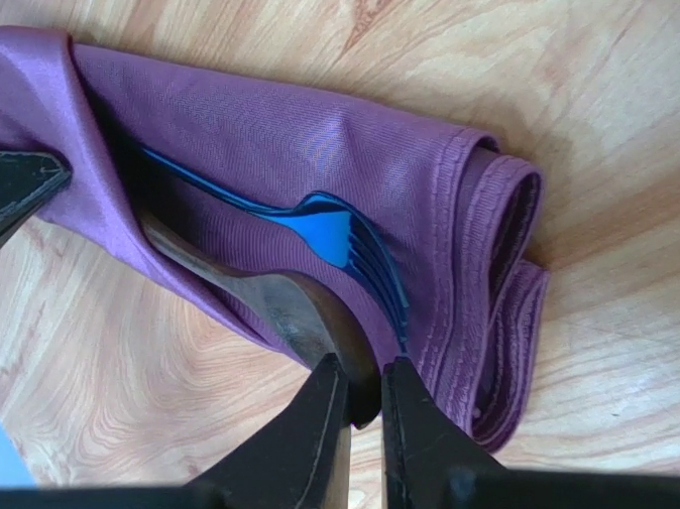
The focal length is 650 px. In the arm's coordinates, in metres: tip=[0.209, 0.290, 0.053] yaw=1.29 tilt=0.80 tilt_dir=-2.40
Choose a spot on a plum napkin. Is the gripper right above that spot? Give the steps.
Plum napkin: pixel (280, 139)
Spot straight below the gripper: (426, 333)
Gap right in the picture ~ -0.055 m
Gap up in the picture ~ 0.039 m
Picture right, in the arm's axes = (cos(yaw), sin(yaw)) = (cos(1.29), sin(1.29)) = (0.277, 0.961)
Picture up, in the arm's axes = (-sin(yaw), cos(yaw)) = (-0.961, 0.277)
Move = gap right * picture right + gap up * picture up = -0.055 * (0.277, 0.961) + 0.039 * (-0.961, 0.277) = (-0.053, -0.042) m
New position = tip + move = (0.209, 0.290) + (-0.053, -0.042) = (0.156, 0.248) m
Distance to move = sqrt((-0.053)**2 + (-0.042)**2) = 0.068 m
Lined up (within 0.02 m)? 0.068 >= 0.02, so no
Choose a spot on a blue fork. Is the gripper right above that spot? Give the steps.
Blue fork: pixel (330, 225)
Spot straight below the gripper: (426, 333)
Gap right in the picture ~ -0.037 m
Gap up in the picture ~ 0.017 m
Picture right, in the arm's axes = (cos(yaw), sin(yaw)) = (cos(1.29), sin(1.29)) = (0.277, 0.961)
Picture up, in the arm's axes = (-sin(yaw), cos(yaw)) = (-0.961, 0.277)
Move = gap right * picture right + gap up * picture up = -0.037 * (0.277, 0.961) + 0.017 * (-0.961, 0.277) = (-0.027, -0.031) m
New position = tip + move = (0.209, 0.290) + (-0.027, -0.031) = (0.182, 0.259) m
Distance to move = sqrt((-0.027)**2 + (-0.031)**2) = 0.041 m
Lined up (within 0.02 m)? 0.041 >= 0.02, so no
